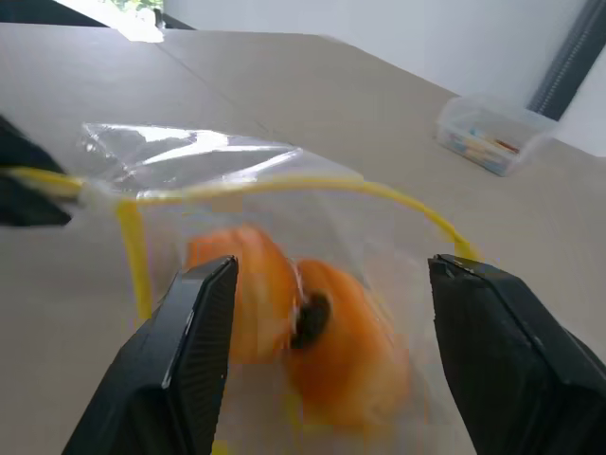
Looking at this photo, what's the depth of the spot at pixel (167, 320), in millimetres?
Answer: 66 millimetres
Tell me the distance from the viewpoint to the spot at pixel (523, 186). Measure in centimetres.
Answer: 39.3 centimetres
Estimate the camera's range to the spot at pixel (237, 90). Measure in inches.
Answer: 17.8 inches
